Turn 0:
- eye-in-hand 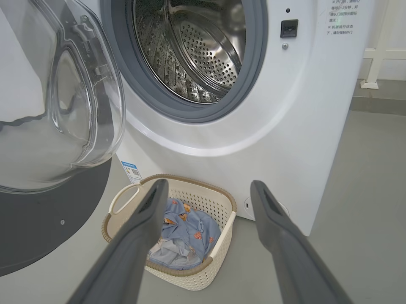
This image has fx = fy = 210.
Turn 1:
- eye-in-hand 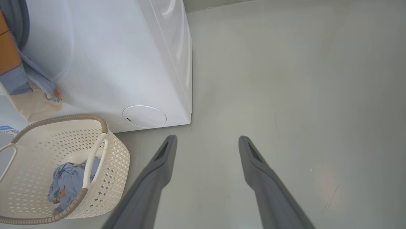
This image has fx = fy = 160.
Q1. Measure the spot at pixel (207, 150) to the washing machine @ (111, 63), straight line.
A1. around 11.0 inches

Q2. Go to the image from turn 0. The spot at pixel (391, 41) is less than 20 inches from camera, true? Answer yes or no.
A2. no

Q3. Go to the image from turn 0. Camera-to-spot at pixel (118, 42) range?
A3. around 16.2 inches

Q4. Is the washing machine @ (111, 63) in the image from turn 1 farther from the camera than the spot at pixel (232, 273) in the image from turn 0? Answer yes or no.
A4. no

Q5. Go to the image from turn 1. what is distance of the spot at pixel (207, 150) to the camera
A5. around 15.7 inches

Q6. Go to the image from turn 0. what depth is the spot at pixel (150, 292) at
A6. around 17.9 inches

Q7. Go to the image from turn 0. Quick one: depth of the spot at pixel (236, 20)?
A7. around 22.9 inches

